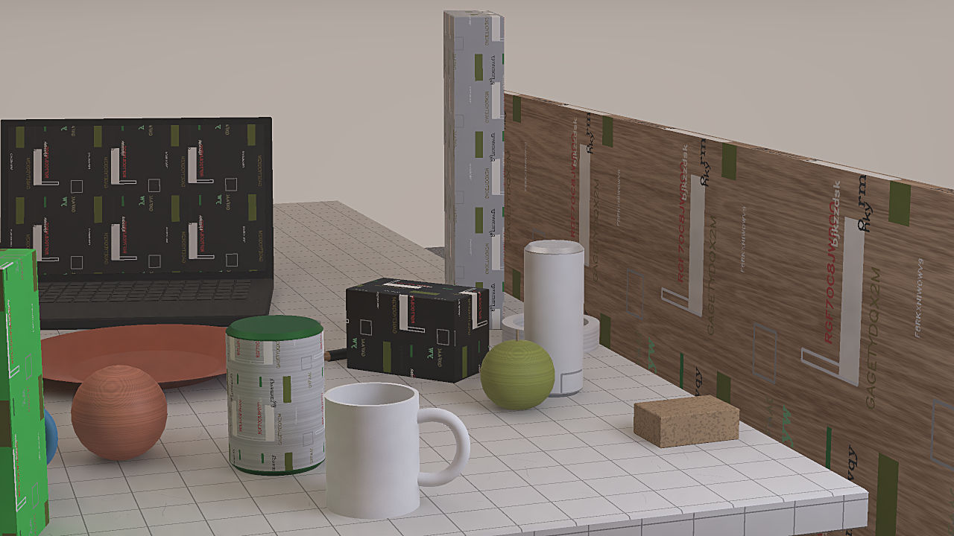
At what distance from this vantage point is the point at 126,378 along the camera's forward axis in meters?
1.310

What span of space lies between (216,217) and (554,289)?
641mm

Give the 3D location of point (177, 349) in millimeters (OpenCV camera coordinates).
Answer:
(-293, 80, 1683)

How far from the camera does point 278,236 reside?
2.382 metres

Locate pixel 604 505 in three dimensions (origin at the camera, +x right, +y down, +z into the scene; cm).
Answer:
(9.1, 16.9, 122.3)

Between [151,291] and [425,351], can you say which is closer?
[425,351]

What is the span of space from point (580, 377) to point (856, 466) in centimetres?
38.8

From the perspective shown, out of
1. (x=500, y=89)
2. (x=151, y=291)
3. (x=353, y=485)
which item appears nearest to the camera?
(x=353, y=485)

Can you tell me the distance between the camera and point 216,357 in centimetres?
165.1

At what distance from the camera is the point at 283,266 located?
215.1 cm

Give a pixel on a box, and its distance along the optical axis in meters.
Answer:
(686, 421), 1.366 meters

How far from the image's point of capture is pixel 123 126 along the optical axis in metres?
2.014

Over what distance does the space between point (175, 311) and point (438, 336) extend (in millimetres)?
386

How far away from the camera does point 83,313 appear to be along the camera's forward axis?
1817 millimetres

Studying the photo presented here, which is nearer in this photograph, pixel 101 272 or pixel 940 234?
pixel 940 234

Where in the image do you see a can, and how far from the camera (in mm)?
[556, 308], 1500 mm

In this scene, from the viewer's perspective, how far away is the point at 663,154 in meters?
2.149

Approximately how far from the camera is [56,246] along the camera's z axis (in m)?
1.995

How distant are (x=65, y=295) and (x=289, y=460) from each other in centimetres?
70.3
